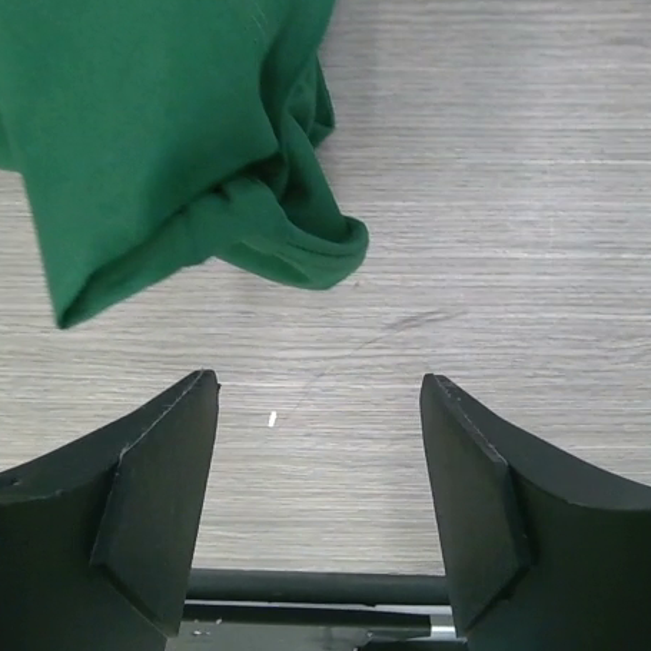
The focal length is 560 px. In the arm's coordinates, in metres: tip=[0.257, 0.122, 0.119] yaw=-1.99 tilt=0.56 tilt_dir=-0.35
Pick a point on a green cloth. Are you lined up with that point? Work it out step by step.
Green cloth: at (158, 105)
Going straight down, the gripper lands at: (331, 284)
Offset right in the image ≈ -0.046 m
Offset up in the image ≈ 0.071 m
Image right, in the arm's axes = (cos(yaw), sin(yaw)) = (cos(-1.99), sin(-1.99)) = (-0.407, -0.913)
Image up, in the arm's axes = (-sin(yaw), cos(yaw)) = (0.913, -0.407)
Move = offset right · image right + offset up · image up = -0.046 · (-0.407, -0.913) + 0.071 · (0.913, -0.407) = (0.084, 0.013) m
New position = tip + move = (0.257, 0.122) + (0.084, 0.013) = (0.341, 0.135) m
Distance to move = √(0.084² + 0.013²) = 0.085 m
Lined up (within 0.02 m)? 0.085 ≥ 0.02, so no
